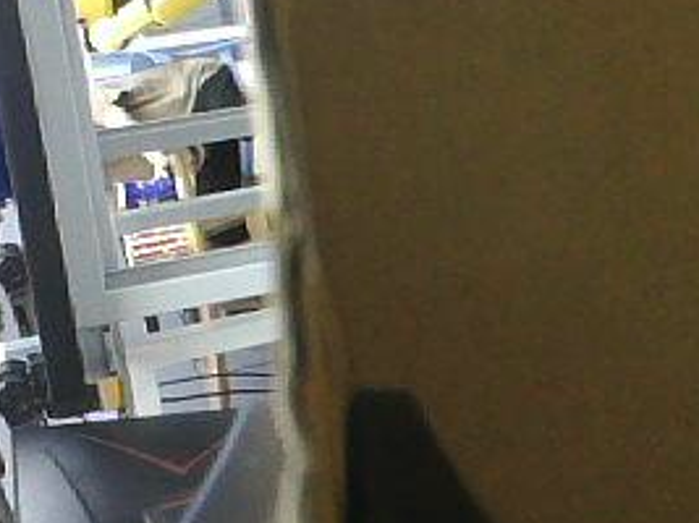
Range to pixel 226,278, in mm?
The distance from the camera to pixel 226,278 is 2384 millimeters.
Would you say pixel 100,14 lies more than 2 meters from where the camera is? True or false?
True
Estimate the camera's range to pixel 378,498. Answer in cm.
Relative to the camera, pixel 378,498 sits at a depth of 9.8 centimeters.
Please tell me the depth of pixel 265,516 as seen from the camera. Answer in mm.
In camera coordinates, pixel 265,516 has a depth of 95 millimeters.
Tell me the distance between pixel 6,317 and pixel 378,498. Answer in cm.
Measured point to point, pixel 6,317 and pixel 378,498 are 246.7 centimeters apart.
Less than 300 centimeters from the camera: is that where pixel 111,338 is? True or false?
True
